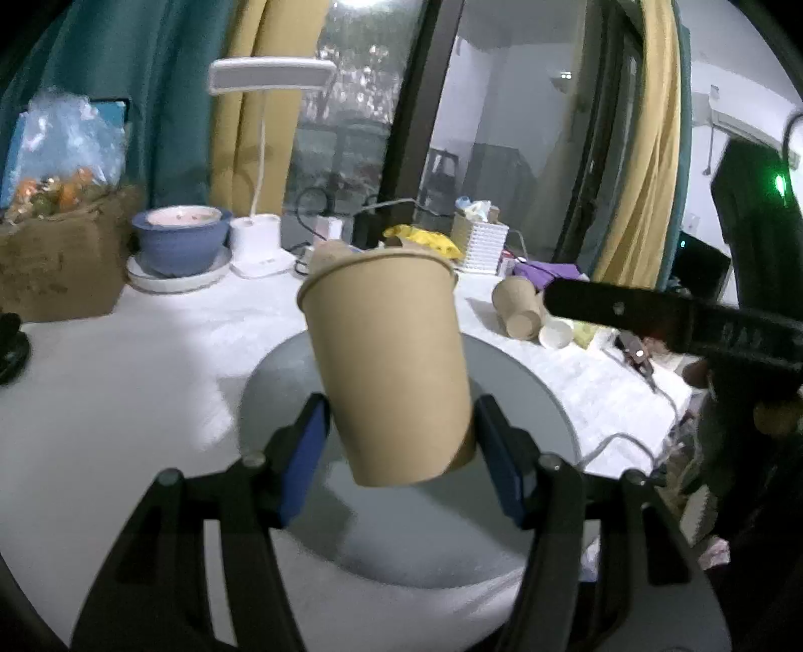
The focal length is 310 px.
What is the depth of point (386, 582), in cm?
12.9
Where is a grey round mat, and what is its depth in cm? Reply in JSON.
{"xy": [452, 527], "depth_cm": 16.8}
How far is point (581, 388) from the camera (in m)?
0.346
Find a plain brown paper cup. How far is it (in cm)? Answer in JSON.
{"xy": [389, 361], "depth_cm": 9.8}
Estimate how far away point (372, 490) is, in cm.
18.3
